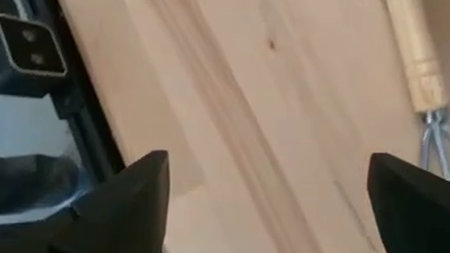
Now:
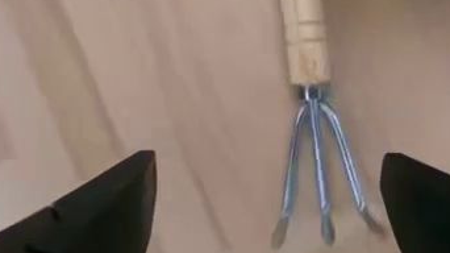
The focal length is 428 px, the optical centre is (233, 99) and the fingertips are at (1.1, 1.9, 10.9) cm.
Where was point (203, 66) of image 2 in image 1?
[341, 103]
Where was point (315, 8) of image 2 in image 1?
[427, 48]
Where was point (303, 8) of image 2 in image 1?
[417, 50]
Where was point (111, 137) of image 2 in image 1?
[279, 175]
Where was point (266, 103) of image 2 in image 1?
[396, 128]
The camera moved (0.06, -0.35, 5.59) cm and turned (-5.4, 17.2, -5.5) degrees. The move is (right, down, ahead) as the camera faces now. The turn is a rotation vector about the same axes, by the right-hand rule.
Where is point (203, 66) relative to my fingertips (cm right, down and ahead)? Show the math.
Match in image 1: (341, 103)
Lens distortion: small
With the camera's turn undone = (341, 103) rotated by (5.4, -17.2, 5.5) degrees = (212, 67)
Disparity in x = 212 − 203 = 9 px, too small to triangulate
Depth ≈ 18.3 cm
Right of the camera = (x − centre x) × depth / focal length = (203 − 233) × 18.3 / 428 = -1.3 cm
Down from the camera = (y − centre y) × depth / focal length = (66 − 99) × 18.3 / 428 = -1.4 cm
From the fingertips = (right, down, depth) − fingertips = (-1.3, -1.4, 18.3) − (1.1, 1.9, 10.9) = (-2.4, -3.3, 7.4) cm
Would the fingertips close on that exact spot? no
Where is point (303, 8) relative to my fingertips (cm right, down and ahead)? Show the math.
Match in image 1: (417, 50)
Lens distortion: small, but there's too little parallax to triangulate reliably
Depth ≈ 17.3 cm
Right of the camera = (x − centre x) × depth / focal length = (303 − 233) × 17.3 / 428 = 2.8 cm
Down from the camera = (y − centre y) × depth / focal length = (8 − 99) × 17.3 / 428 = -3.7 cm
From the fingertips = (right, down, depth) − fingertips = (2.8, -3.7, 17.3) − (1.1, 1.9, 10.9) = (1.7, -5.6, 6.4) cm
Would the fingertips close on that exact spot? no
